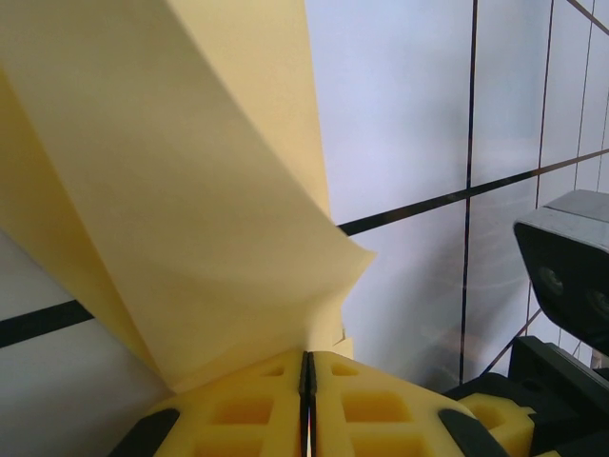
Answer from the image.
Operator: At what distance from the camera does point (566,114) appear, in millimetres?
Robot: Roughly 254 millimetres from the viewpoint.
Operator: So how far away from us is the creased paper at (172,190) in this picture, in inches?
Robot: Somewhere near 2.5 inches.
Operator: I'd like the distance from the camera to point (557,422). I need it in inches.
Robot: It's about 4.6 inches away.
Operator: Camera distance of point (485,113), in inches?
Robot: That's 6.4 inches.
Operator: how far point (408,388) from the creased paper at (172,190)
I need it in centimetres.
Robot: Somewhere around 5.7 centimetres.
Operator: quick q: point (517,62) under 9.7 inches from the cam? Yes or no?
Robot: Yes
